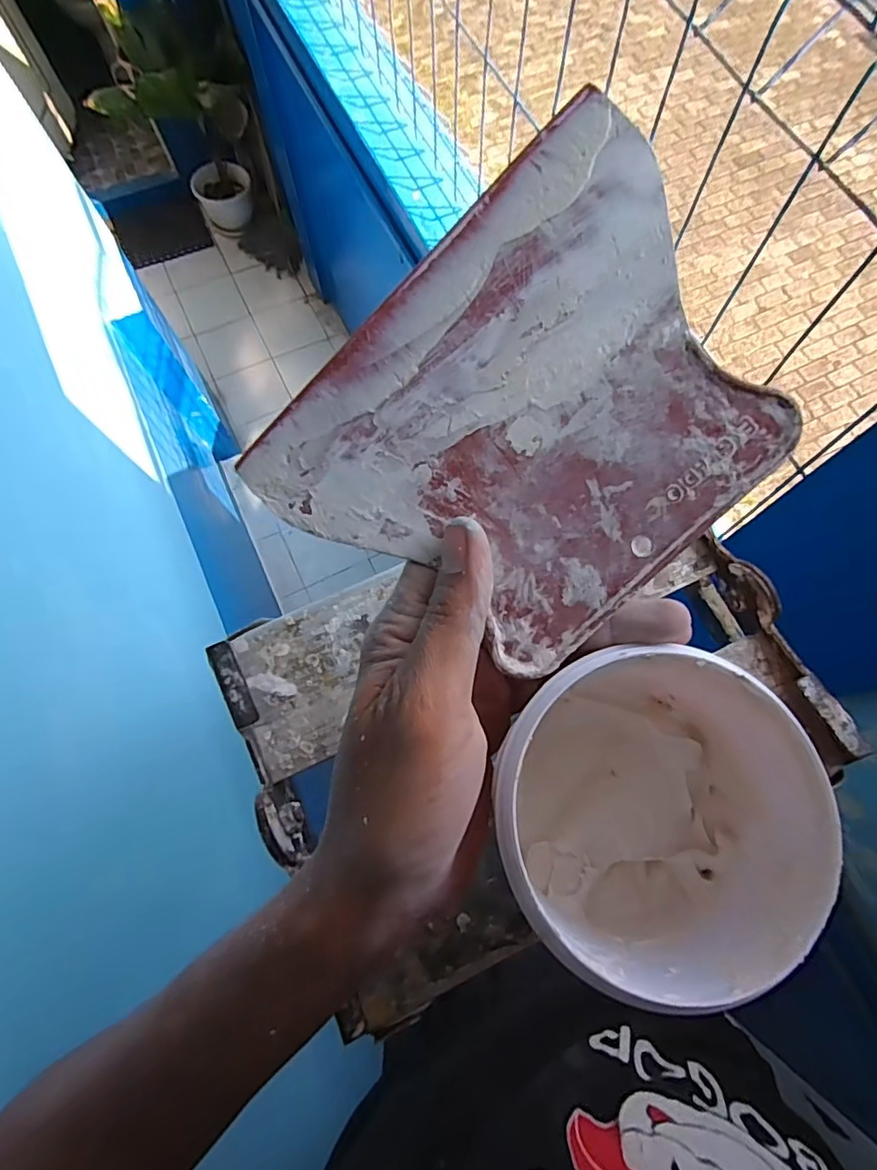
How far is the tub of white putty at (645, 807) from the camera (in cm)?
22.6
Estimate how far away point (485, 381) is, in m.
0.18
